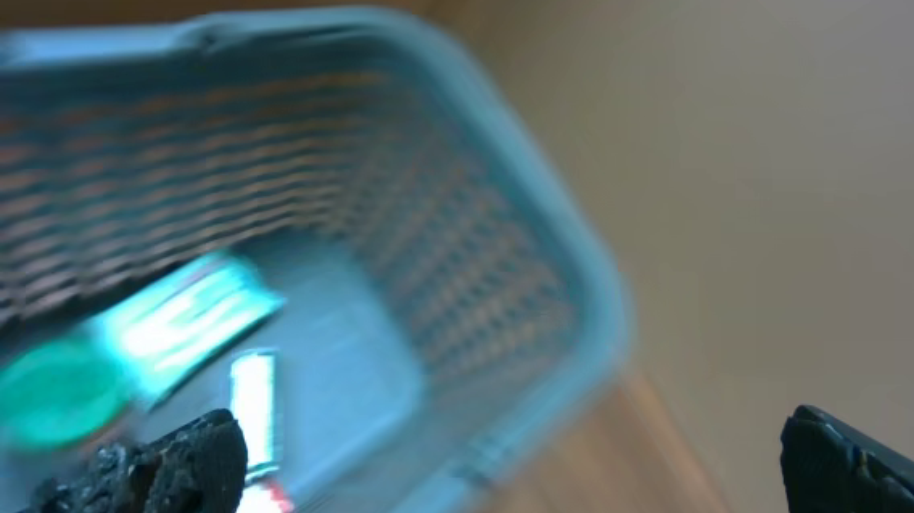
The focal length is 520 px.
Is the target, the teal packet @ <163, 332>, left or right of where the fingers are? left
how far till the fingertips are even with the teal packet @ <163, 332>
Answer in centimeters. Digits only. 26
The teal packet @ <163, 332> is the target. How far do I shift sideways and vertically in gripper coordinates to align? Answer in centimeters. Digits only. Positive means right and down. (-28, 16)
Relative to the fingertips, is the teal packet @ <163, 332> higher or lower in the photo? higher
